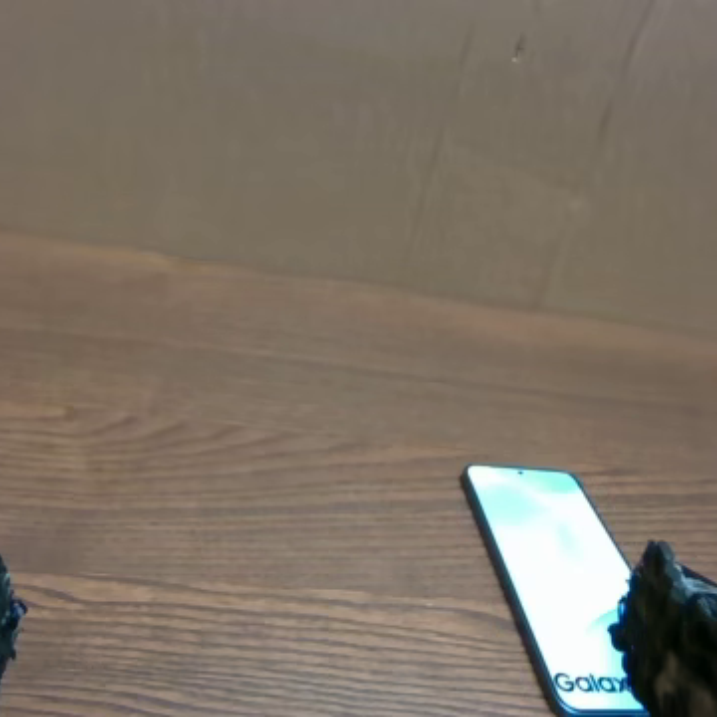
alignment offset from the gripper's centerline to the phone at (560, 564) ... right by 0.121 m / down by 0.173 m
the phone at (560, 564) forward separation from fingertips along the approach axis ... 0.186 m
